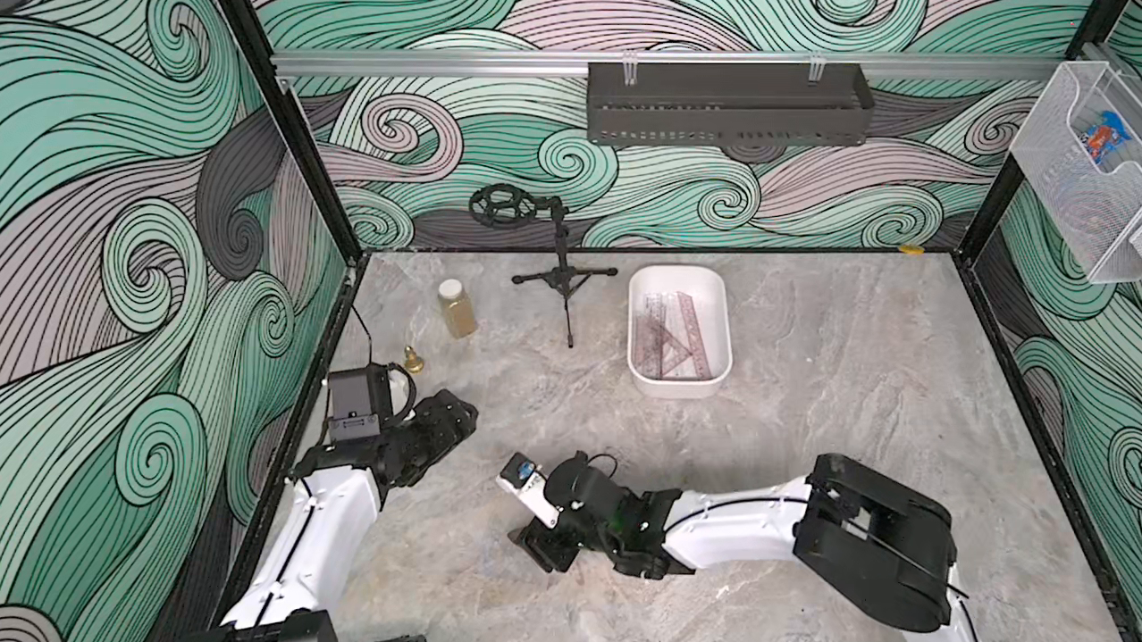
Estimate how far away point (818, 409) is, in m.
1.017
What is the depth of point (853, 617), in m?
0.821
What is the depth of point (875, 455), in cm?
96.7
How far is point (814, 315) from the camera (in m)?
1.146
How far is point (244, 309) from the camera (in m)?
0.942
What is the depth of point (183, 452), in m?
0.812
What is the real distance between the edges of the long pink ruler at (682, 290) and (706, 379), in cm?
17.7
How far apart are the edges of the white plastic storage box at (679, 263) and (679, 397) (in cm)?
23.5
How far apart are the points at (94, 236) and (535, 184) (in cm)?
64.5
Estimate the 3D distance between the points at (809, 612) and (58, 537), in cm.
82.5
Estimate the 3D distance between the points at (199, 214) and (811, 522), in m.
0.834
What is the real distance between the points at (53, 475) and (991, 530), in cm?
110.0
